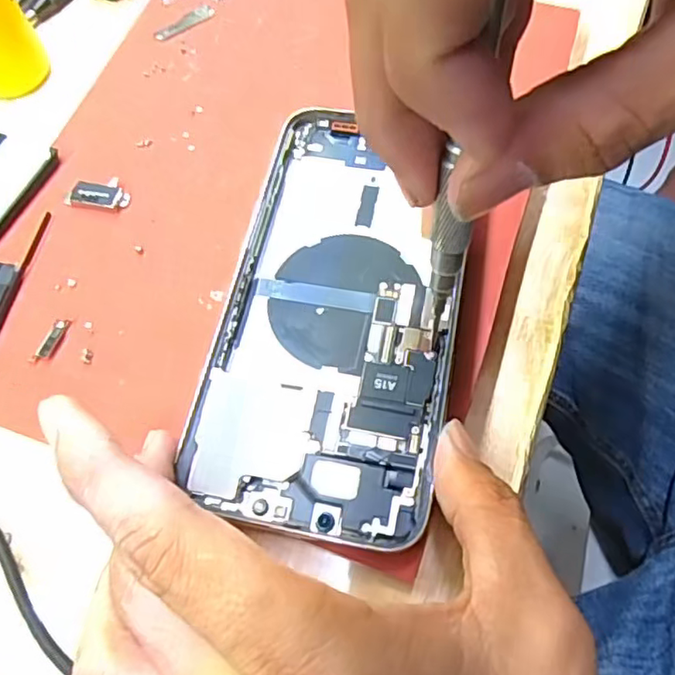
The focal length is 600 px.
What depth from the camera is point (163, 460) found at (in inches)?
6.93

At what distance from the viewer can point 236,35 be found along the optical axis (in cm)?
27.5

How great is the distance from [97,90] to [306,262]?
0.133 m

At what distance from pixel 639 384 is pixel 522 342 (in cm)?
22.7

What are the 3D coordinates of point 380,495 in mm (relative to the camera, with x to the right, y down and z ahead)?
(12, 46, 176)

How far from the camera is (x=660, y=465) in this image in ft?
1.240

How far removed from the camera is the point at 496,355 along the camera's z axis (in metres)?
0.208

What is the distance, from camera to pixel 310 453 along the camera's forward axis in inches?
7.17

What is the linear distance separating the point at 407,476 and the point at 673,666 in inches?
8.11

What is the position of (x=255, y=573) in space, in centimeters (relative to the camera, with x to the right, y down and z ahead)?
(-1.6, 4.7, 12.0)

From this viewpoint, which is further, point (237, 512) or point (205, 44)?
point (205, 44)

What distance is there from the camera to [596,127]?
0.111 metres

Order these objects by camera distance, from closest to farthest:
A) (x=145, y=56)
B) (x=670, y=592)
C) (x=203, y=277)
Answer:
(x=203, y=277) < (x=145, y=56) < (x=670, y=592)

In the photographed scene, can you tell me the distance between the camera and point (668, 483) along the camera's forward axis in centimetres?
37.3

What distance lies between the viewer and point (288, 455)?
182 mm

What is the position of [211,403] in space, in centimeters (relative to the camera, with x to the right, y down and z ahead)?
(-4.0, 2.1, 19.0)

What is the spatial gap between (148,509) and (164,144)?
173mm

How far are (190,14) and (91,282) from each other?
143 millimetres

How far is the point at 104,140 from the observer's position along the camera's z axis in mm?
251

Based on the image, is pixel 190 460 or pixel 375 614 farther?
pixel 190 460

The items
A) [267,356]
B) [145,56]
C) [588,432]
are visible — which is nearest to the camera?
[267,356]

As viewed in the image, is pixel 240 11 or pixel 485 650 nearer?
pixel 485 650
